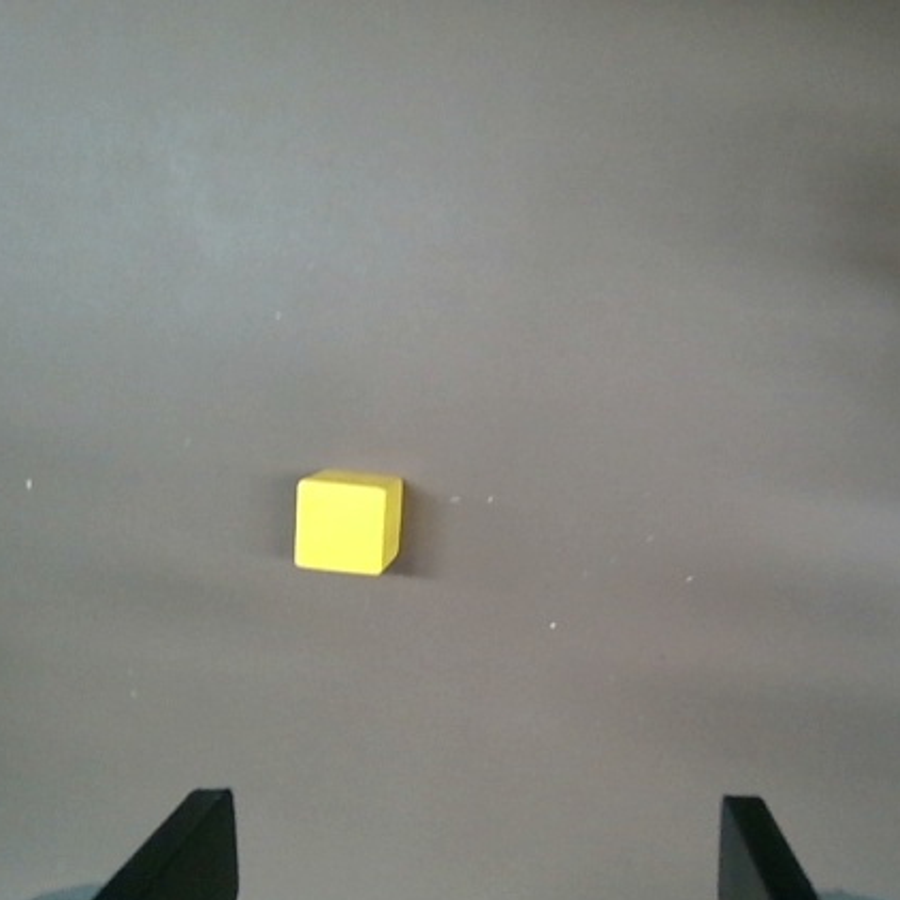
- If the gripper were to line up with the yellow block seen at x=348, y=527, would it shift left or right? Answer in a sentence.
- For alignment with the yellow block seen at x=348, y=527, the direction of travel is left.
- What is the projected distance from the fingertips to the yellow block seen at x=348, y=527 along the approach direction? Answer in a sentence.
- Measured along the approach axis, the fingertips are short of the yellow block seen at x=348, y=527 by 29.9 cm.
